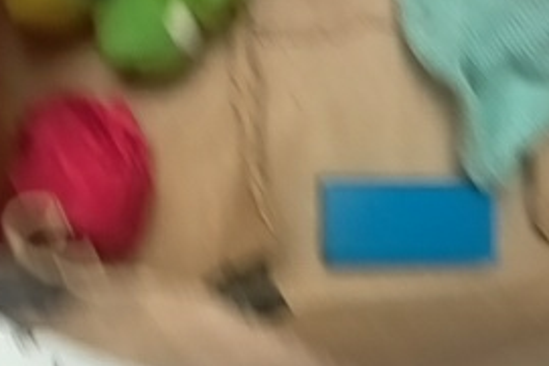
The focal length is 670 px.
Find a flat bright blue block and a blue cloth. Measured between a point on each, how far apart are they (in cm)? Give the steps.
Flat bright blue block: pixel (410, 221), depth ≈ 23.7 cm
Blue cloth: pixel (509, 39), depth ≈ 22.5 cm
Gap in the image plane ≈ 7.0 cm
Depth gap = 23.7 - 22.5 = 1.2 cm
Distance = √(gap in the image plane² + depth gap²) = √(7.0² + 1.2²) = 7.1 cm
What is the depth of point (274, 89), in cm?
24.9
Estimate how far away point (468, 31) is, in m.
0.23
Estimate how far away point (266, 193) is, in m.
0.24
